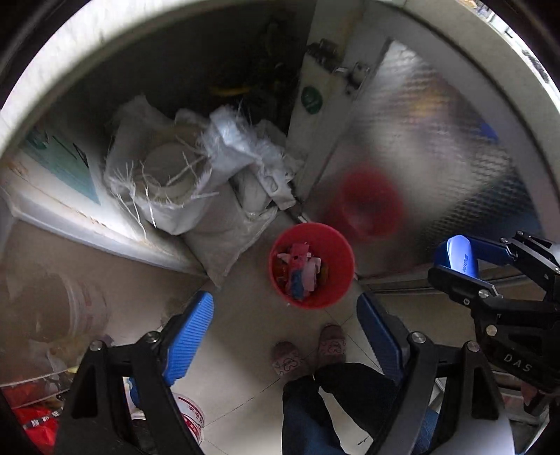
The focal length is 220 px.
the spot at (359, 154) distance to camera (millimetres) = 326
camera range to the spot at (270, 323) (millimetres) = 640
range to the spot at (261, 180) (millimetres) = 508
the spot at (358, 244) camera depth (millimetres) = 538
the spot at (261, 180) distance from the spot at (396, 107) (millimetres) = 361
